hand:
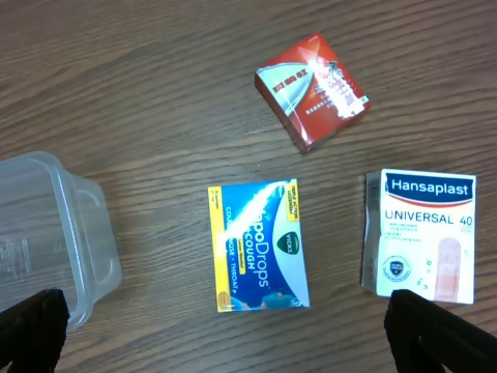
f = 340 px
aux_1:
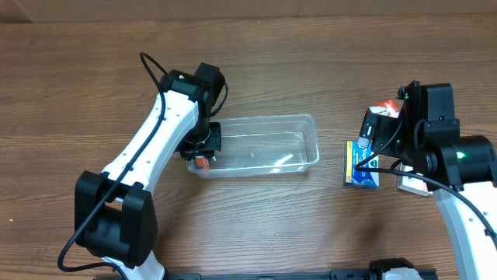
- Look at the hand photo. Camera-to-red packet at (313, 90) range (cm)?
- 31.4 cm
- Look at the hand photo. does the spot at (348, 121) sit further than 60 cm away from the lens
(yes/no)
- no
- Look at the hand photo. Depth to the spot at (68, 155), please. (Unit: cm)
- 33.8 cm
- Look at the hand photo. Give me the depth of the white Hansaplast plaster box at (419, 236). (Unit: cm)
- 29.0 cm
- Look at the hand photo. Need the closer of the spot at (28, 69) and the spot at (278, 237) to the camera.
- the spot at (278, 237)
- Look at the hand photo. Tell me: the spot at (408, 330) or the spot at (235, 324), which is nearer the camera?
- the spot at (408, 330)
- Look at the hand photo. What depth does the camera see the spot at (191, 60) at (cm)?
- 34.8 cm
